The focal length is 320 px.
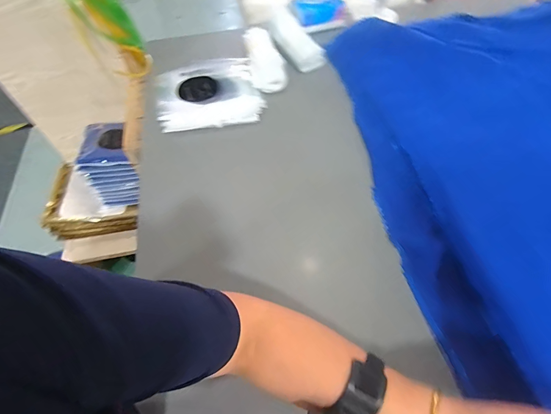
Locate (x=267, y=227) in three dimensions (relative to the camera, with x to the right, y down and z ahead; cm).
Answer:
(-1.3, 3.6, 55.5)

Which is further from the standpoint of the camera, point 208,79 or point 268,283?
point 208,79

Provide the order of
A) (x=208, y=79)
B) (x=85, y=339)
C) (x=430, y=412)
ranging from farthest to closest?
1. (x=208, y=79)
2. (x=430, y=412)
3. (x=85, y=339)

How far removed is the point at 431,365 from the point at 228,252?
1.107ft

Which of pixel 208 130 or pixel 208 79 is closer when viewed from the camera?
pixel 208 130

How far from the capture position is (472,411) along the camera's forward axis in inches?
10.67

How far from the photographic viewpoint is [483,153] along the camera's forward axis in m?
0.530

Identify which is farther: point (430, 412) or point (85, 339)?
point (430, 412)

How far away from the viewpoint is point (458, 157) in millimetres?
533

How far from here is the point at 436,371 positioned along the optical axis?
390mm

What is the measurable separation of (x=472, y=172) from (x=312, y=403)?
44.2 centimetres

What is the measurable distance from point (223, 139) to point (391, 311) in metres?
0.493

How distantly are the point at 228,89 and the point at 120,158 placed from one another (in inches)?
13.25

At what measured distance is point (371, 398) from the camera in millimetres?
283

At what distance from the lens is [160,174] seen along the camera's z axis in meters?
0.716

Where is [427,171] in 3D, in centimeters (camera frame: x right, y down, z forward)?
(25.8, -6.0, 52.5)

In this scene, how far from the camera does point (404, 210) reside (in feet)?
1.705

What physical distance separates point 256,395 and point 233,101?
58.4 centimetres

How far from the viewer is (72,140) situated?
96.1 centimetres

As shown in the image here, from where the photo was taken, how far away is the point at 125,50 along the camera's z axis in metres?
0.785

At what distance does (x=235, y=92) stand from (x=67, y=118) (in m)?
0.502

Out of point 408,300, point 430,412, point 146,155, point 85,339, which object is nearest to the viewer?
point 85,339

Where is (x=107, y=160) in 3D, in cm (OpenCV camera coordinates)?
(-42.7, -11.8, 83.9)
